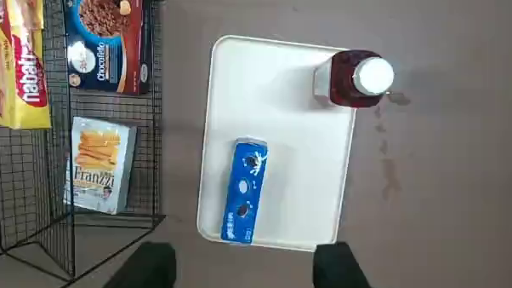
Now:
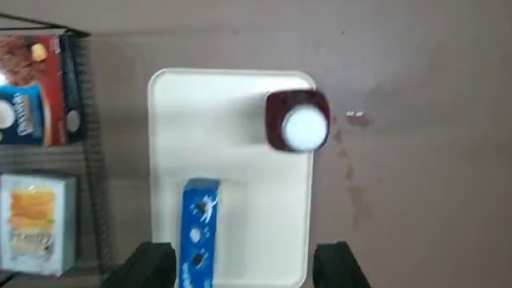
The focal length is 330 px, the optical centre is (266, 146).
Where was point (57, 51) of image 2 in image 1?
[140, 9]
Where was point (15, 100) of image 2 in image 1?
[99, 48]
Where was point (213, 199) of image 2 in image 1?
[262, 155]
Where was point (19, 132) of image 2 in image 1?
[99, 77]
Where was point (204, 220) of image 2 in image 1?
[253, 173]
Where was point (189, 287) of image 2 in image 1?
[231, 236]
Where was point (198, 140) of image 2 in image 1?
[251, 103]
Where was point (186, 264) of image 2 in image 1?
[231, 214]
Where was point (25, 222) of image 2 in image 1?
[90, 162]
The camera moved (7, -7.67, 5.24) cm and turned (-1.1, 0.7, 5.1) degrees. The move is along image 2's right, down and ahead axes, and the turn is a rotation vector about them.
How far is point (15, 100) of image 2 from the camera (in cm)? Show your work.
Same point in image 1: (99, 48)
Lens distortion: small
With the camera's turn undone = (99, 48) rotated by (1.1, -0.7, -5.1) degrees = (85, 56)
Parallax in x = 85 - 15 = 70 px
Pixels from centre = 85 - 266 = -181 px
Depth = (focal length * move right - pixels from centre * move ahead) / parallax = (330 * 7 - (-181) * 5.24) / 70 = (2310 - (-948.44)) / 70 = 3258.44 / 70 = 46.5 cm
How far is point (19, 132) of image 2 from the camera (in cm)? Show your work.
Same point in image 1: (99, 77)
Lens distortion: small
With the camera's turn undone = (99, 77) rotated by (1.1, -0.7, -5.1) degrees = (87, 85)
Parallax in x = 87 - 19 = 68 px
Pixels from centre = 87 - 266 = -179 px
Depth = (focal length * move right - pixels from centre * move ahead) / parallax = (330 * 7 - (-179) * 5.24) / 68 = (2310 - (-937.96)) / 68 = 3247.96 / 68 = 47.8 cm
